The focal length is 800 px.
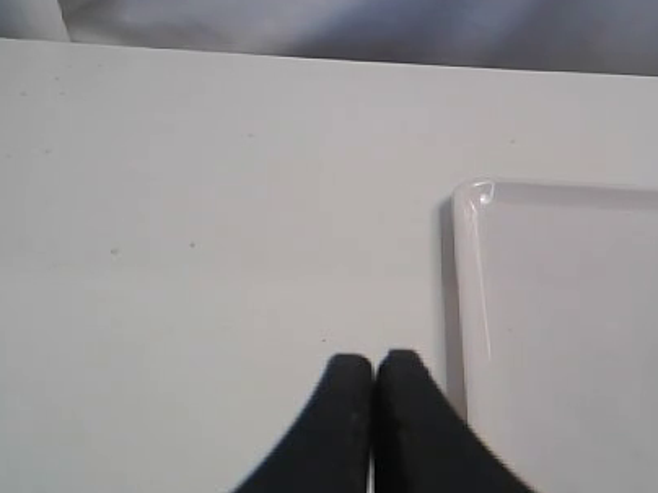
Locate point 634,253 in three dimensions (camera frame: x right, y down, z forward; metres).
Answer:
(0.177, 0.004, 0.457)

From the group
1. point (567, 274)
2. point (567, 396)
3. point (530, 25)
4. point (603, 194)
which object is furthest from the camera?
point (530, 25)

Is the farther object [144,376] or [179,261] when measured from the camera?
[179,261]

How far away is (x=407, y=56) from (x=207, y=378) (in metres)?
0.567

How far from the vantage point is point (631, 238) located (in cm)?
47.0

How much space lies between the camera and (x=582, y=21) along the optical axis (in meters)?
0.827

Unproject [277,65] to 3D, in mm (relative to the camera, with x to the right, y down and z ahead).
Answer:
(-43, -154, 680)

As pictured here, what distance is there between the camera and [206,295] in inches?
16.61

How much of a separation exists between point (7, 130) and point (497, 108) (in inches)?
14.12

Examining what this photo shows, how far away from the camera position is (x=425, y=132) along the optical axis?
0.583 m

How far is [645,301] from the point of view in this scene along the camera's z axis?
0.420m

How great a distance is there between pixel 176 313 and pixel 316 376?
0.084 meters

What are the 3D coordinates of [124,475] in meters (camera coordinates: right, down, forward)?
(-0.081, 0.091, 0.328)

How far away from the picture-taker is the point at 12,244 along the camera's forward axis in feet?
1.495

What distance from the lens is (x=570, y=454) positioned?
0.338 meters

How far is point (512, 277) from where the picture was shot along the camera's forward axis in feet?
1.430

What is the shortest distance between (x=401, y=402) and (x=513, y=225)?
39.5 cm

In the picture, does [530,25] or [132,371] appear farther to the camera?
[530,25]

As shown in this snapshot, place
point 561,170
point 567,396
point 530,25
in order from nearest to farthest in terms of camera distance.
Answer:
point 567,396
point 561,170
point 530,25

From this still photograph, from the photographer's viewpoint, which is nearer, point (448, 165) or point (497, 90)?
point (448, 165)

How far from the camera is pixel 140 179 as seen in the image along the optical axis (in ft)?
1.698

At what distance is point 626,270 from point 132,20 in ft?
2.040

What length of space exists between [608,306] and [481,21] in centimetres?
49.4
